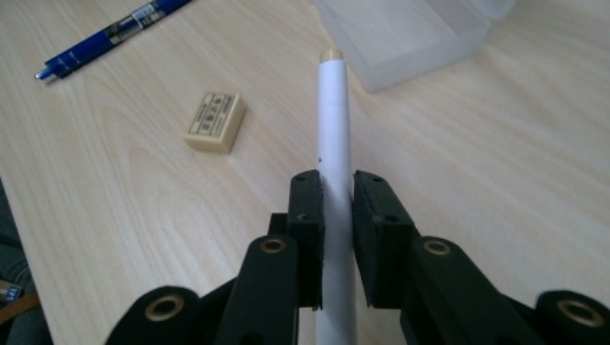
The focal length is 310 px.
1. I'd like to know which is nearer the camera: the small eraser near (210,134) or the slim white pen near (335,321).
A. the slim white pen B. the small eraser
A
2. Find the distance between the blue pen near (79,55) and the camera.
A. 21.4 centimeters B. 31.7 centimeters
A
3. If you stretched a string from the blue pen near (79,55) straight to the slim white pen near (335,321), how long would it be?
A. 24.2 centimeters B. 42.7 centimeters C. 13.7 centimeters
A
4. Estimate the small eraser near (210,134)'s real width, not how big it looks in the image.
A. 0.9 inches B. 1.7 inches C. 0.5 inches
A
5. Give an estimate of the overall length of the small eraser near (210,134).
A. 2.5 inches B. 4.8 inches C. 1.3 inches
C
